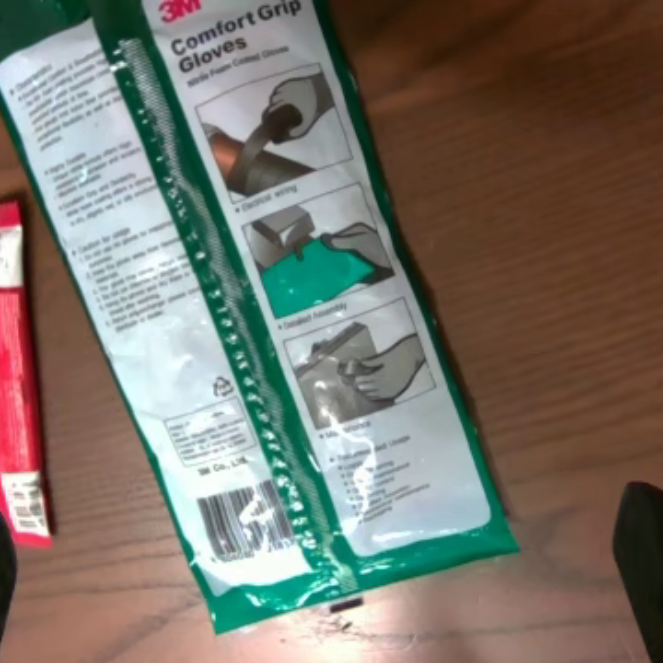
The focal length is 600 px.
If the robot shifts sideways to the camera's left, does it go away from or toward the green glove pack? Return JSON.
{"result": "toward"}

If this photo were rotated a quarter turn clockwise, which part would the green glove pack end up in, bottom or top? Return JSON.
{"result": "top"}

